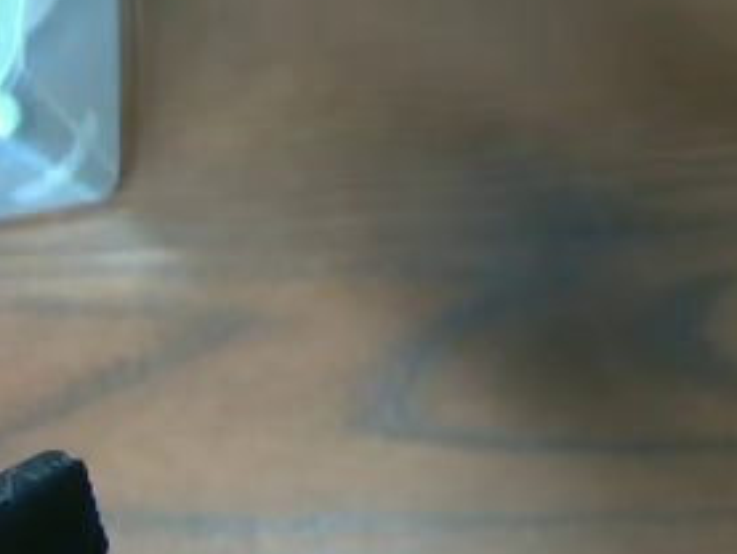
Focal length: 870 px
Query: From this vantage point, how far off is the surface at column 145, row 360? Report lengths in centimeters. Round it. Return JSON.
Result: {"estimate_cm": 29}
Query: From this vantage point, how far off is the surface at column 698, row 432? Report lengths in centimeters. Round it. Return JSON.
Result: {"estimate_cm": 26}
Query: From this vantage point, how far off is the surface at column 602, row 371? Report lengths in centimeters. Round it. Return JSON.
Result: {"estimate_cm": 27}
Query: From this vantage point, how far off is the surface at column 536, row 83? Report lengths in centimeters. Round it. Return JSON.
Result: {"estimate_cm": 30}
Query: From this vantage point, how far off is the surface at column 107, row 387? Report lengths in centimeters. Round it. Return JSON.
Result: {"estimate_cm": 29}
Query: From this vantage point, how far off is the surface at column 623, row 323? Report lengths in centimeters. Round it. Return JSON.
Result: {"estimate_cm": 28}
